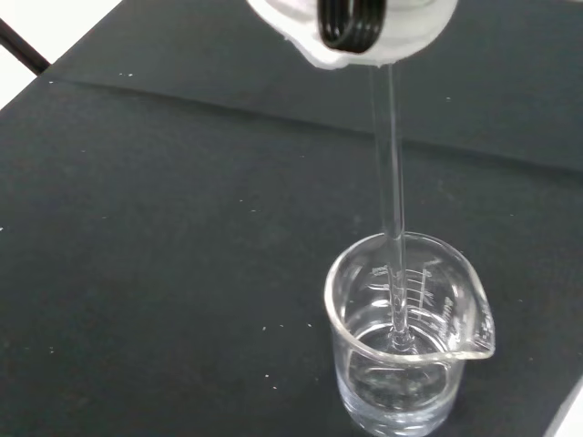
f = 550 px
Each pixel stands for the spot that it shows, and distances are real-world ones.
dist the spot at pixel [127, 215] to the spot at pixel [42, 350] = 11 centimeters
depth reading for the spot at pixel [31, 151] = 48 centimeters
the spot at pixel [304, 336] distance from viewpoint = 34 centimeters
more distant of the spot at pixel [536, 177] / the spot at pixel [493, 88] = The spot at pixel [493, 88]
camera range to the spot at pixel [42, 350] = 35 centimeters
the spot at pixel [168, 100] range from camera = 50 centimeters
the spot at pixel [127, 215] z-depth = 42 centimeters
